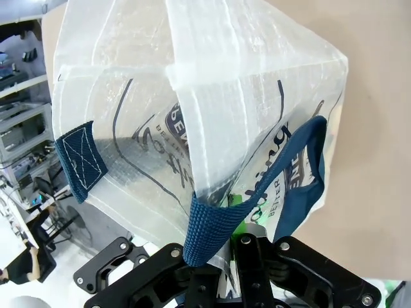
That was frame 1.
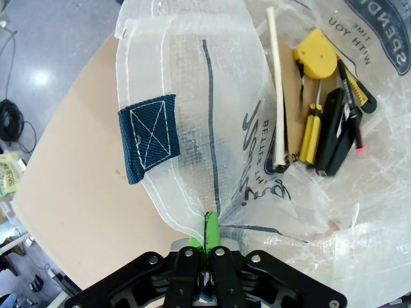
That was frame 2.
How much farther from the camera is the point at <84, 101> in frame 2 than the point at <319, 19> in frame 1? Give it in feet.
0.3 feet
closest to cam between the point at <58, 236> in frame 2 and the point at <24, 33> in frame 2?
the point at <58, 236> in frame 2
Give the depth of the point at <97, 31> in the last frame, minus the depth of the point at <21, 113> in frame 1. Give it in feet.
-1.6 feet
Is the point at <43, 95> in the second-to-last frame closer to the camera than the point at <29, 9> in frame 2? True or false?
false
